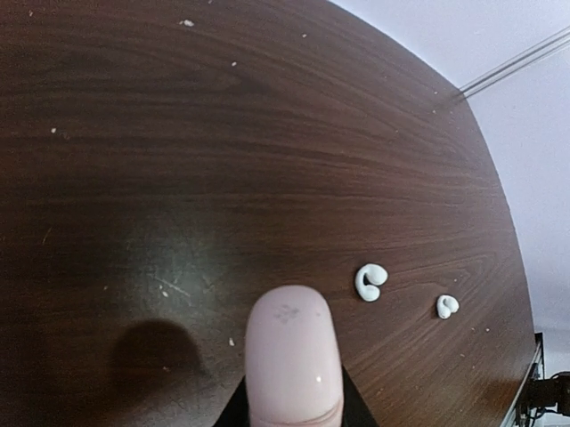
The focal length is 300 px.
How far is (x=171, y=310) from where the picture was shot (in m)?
0.14

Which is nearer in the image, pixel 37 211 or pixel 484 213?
pixel 37 211

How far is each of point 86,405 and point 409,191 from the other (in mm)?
324

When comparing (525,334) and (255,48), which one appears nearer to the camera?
(255,48)

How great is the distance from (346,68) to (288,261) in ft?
0.81

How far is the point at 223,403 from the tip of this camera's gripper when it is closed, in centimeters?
7.2

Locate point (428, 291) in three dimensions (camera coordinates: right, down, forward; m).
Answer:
(0.137, 0.069, 0.275)

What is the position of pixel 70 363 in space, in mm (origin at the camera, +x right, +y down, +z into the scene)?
(-101, 64, 101)

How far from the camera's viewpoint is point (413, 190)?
1.020 ft

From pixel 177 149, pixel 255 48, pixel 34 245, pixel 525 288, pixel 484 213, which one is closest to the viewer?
pixel 34 245

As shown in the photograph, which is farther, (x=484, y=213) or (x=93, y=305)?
(x=484, y=213)

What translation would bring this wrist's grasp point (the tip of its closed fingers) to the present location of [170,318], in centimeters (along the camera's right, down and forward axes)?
(-6.2, -0.5, 4.3)

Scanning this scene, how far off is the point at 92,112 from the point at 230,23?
15.7 cm

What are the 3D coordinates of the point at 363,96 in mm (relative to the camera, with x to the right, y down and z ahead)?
(80, -143, 312)

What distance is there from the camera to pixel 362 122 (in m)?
0.29

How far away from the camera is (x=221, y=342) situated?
5.81 inches

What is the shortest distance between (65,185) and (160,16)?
6.23 inches

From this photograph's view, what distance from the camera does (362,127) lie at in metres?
0.29

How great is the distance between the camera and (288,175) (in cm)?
21.0

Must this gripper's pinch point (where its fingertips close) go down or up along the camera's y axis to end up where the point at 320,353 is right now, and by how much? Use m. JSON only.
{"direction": "up", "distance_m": 0.024}

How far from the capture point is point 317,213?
0.705 ft

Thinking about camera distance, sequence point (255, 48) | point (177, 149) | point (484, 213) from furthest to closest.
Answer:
point (484, 213), point (255, 48), point (177, 149)

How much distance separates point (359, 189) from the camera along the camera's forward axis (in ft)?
0.83

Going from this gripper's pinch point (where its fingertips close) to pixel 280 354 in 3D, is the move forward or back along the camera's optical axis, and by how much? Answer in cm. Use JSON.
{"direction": "back", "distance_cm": 3.4}

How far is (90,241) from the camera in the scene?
0.403 ft

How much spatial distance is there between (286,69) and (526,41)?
726mm

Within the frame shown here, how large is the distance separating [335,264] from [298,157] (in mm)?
83
